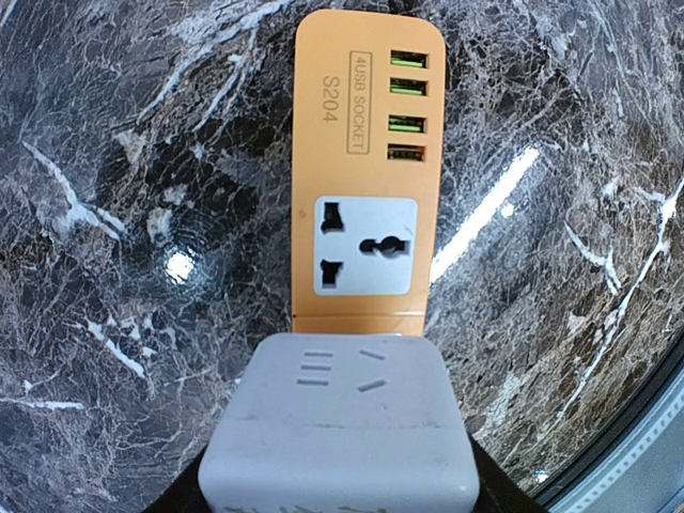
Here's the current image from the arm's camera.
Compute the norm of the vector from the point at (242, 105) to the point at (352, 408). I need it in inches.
4.5 in
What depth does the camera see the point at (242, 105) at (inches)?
5.2 in
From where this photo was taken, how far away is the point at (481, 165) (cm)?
14.8 cm
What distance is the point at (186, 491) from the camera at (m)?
0.062 m
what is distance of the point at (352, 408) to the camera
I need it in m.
0.076 m
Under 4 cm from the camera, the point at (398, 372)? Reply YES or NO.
NO
